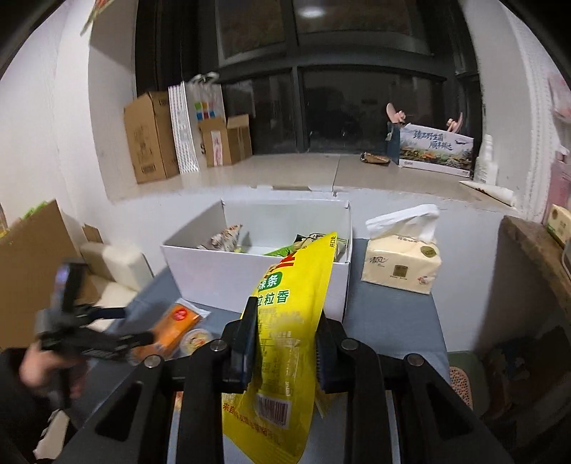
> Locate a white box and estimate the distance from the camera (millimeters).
column 228, row 271, 293 millimeters
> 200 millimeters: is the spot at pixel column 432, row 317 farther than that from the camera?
Yes
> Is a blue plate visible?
No
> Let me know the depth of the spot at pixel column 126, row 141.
748 millimeters
